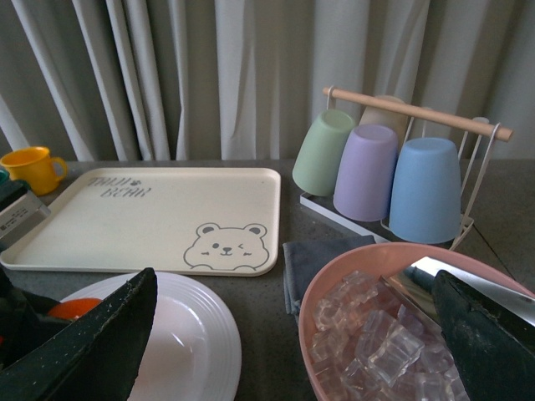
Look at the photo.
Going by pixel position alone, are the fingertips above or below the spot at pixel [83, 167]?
below
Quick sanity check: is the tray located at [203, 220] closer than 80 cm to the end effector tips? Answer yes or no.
yes
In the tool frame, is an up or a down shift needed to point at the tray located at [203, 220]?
down
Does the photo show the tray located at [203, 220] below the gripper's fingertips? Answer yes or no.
no
